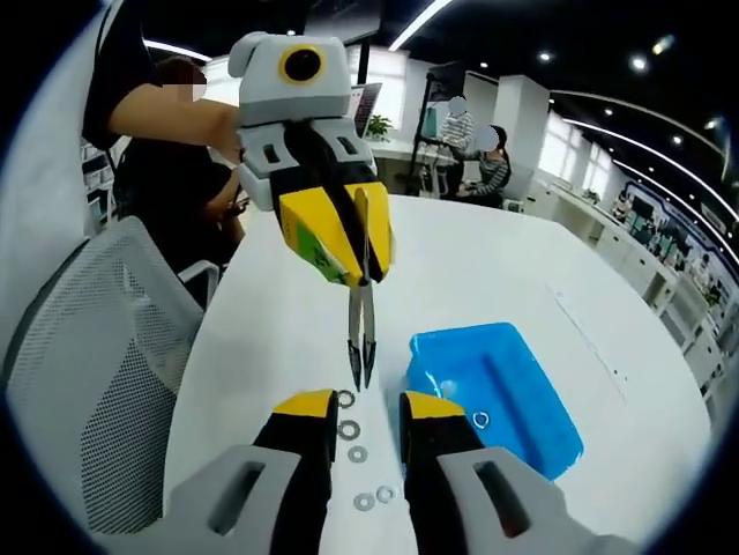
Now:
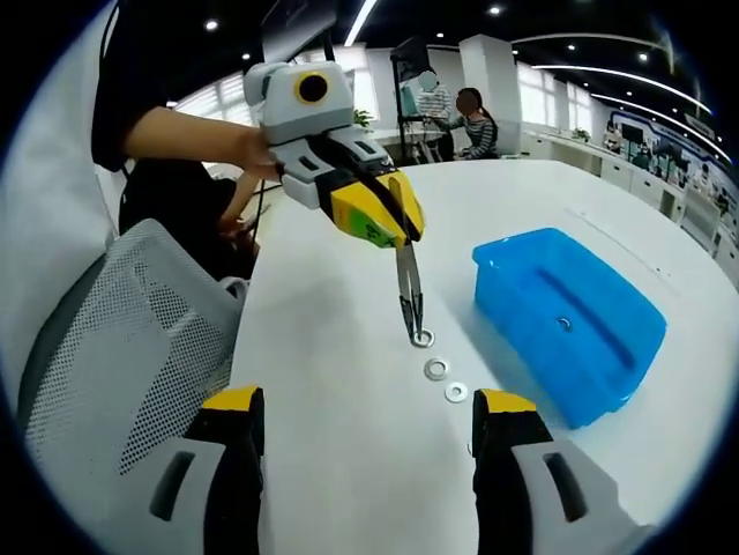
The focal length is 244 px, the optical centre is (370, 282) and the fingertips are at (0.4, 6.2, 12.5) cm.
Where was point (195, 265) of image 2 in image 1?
[167, 267]
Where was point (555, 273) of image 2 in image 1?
[498, 365]
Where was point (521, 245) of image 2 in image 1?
[468, 337]
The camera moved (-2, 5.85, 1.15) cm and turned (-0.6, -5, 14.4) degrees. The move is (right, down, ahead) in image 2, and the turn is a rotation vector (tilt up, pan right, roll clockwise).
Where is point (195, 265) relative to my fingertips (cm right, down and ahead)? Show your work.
Same point in image 1: (167, 267)
Lens distortion: too large to triangulate
Depth ≈ 22.2 cm
Right of the camera ≈ -19.6 cm
Down from the camera ≈ -1.9 cm
From the fingertips = (right, down, depth) − fingertips = (-19.6, -1.9, 22.2) − (0.4, 6.2, 12.5) = (-20.0, -8.1, 9.7) cm
Between the fingers? no
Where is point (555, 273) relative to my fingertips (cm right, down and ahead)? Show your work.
Same point in image 1: (498, 365)
Lens distortion: too large to triangulate
Depth ≈ 20.9 cm
Right of the camera ≈ 20.1 cm
Down from the camera ≈ -1.0 cm
From the fingertips = (right, down, depth) − fingertips = (20.1, -1.0, 20.9) − (0.4, 6.2, 12.5) = (19.7, -7.2, 8.4) cm
Between the fingers? no
